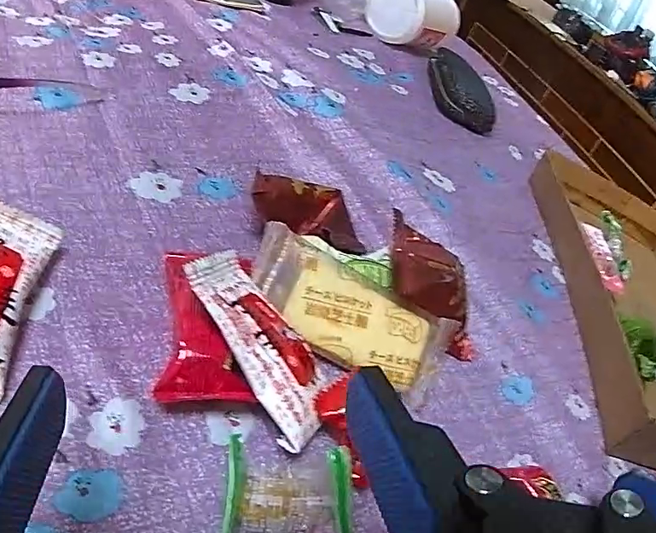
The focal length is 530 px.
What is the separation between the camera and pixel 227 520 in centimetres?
13.9

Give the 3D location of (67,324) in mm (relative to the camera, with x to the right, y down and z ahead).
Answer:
(-90, 21, 167)

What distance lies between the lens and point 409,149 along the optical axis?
39.4cm

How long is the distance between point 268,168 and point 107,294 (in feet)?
0.441

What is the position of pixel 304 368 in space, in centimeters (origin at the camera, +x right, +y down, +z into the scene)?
(-0.8, 3.6, 18.3)

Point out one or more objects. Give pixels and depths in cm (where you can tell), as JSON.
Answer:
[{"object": "purple flowered cloth", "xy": [57, 166], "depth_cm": 21.6}, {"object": "little clear candy", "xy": [285, 507]}]

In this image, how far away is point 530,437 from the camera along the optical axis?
0.242 m

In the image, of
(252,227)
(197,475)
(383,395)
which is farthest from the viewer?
(252,227)

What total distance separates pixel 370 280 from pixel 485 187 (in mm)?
236

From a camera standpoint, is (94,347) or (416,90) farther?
(416,90)

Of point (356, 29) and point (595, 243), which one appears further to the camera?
point (356, 29)

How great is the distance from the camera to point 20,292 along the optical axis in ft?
0.502

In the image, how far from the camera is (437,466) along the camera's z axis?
86 millimetres

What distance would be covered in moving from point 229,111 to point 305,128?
2.05 inches

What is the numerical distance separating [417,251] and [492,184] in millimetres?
226

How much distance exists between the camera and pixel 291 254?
21.4 centimetres

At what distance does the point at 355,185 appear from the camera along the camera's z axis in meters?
0.312

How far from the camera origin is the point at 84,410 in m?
0.150
